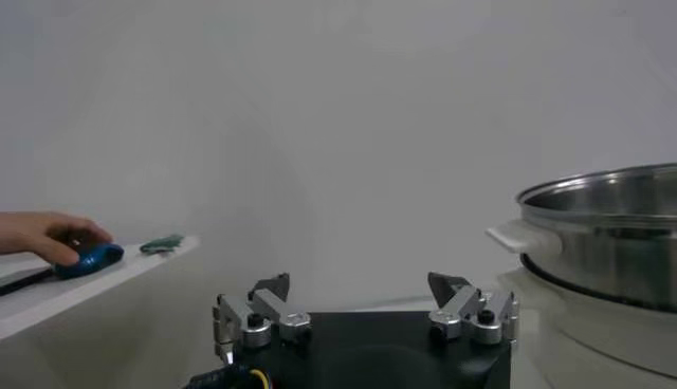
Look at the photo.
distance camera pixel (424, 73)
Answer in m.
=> 0.624m.
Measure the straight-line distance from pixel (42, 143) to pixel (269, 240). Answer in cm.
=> 47.3cm.
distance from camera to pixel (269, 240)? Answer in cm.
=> 67.9cm.
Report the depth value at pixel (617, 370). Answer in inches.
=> 11.5in.
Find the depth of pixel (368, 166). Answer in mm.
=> 652mm.
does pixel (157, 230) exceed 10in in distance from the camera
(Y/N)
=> Y.
